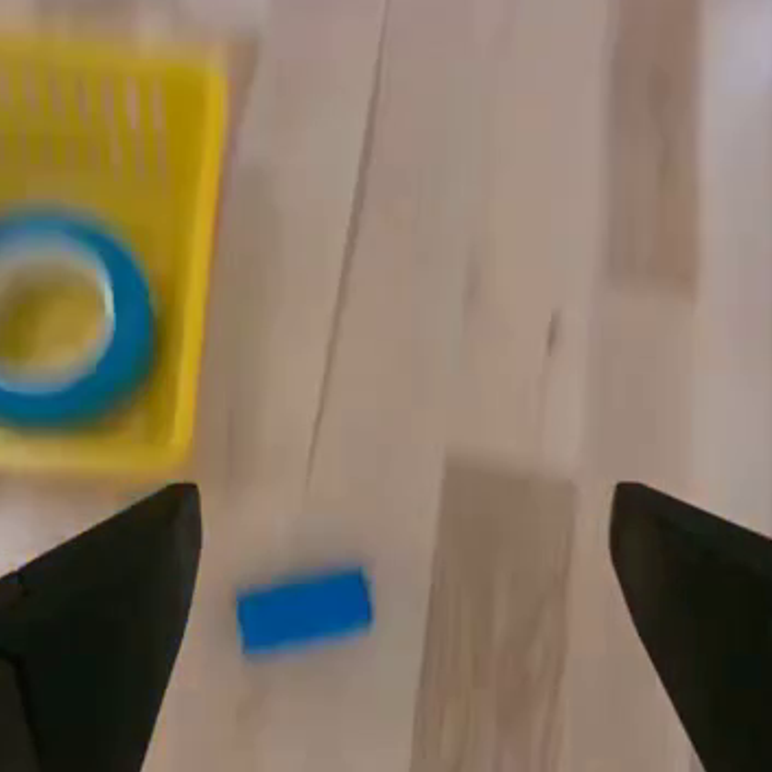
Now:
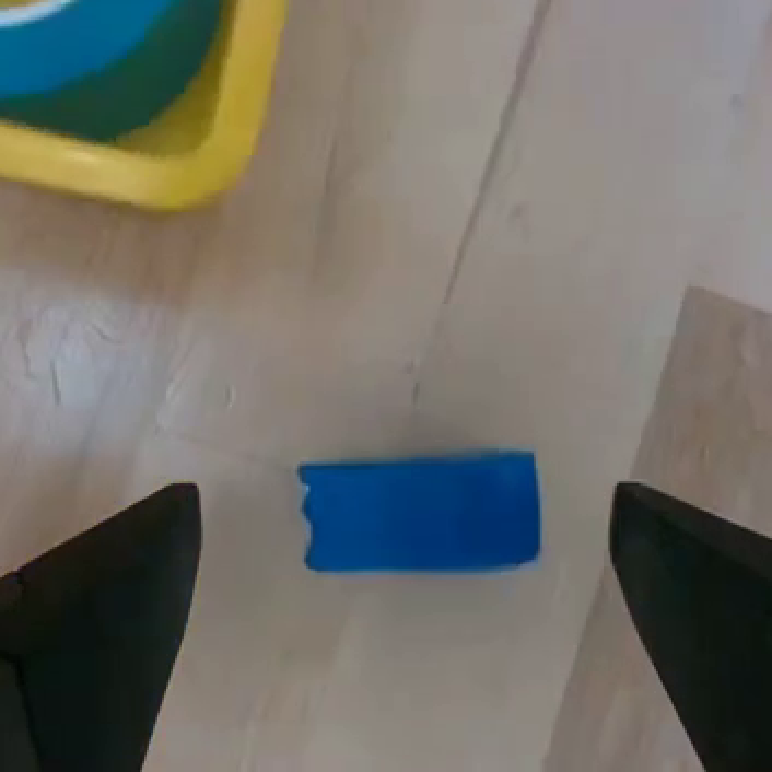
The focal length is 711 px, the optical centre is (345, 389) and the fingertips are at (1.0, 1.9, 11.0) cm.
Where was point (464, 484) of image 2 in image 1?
[324, 591]
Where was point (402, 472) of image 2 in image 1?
[290, 591]
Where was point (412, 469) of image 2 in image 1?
[295, 589]
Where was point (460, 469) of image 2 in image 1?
[320, 584]
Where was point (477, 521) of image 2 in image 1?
[333, 608]
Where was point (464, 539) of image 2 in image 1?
[328, 619]
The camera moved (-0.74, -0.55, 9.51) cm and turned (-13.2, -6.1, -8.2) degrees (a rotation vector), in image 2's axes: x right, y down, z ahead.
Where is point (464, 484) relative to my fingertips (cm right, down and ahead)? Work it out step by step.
Same point in image 1: (324, 591)
Lens distortion: small
Without the rotation = (324, 591) rotated by (13.2, 6.1, 8.2) degrees = (383, 423)
Disparity in x = 383 − 464 = -81 px
Pixels from centre = 383 − 345 = 38 px
Depth = (focal length × move right − pixels from centre × move ahead) / disparity = (711 × (-0.74) − 38 × 9.51) / (-81) = (-526.14 − 361.38) / (-81) = -887.52 / (-81) = 11.0 cm
Right of the camera = (x − centre x) × depth / focal length = (464 − 345) × 11.0 / 711 = 1.8 cm
Down from the camera = (y − centre y) × depth / focal length = (484 − 389) × 11.0 / 711 = 1.5 cm
Offset = (right, down, depth) − fingertips = (1.8, 1.5, 11.0) − (1.0, 1.9, 11.0) = (0.8, -0.4, 0.0) cm
Would the fingertips close on that exact spot? yes
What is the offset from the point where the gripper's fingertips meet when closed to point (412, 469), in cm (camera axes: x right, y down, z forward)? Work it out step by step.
Same point in image 1: (295, 589)
Lens distortion: small
Without the rotation = (295, 589) rotated by (13.2, 6.1, 8.2) degrees = (356, 417)
Disparity in x = 356 − 412 = -56 px
Pixels from centre = 356 − 345 = 11 px
Depth = (focal length × move right − pixels from centre × move ahead) / disparity = (711 × (-0.74) − 11 × 9.51) / (-56) = (-526.14 − 104.61) / (-56) = -630.75 / (-56) = 11.3 cm
Right of the camera = (x − centre x) × depth / focal length = (412 − 345) × 11.3 / 711 = 1.1 cm
Down from the camera = (y − centre y) × depth / focal length = (469 − 389) × 11.3 / 711 = 1.3 cm
Offset = (right, down, depth) − fingertips = (1.1, 1.3, 11.3) − (1.0, 1.9, 11.0) = (0.1, -0.6, 0.3) cm
Would the fingertips close on that exact spot? maybe
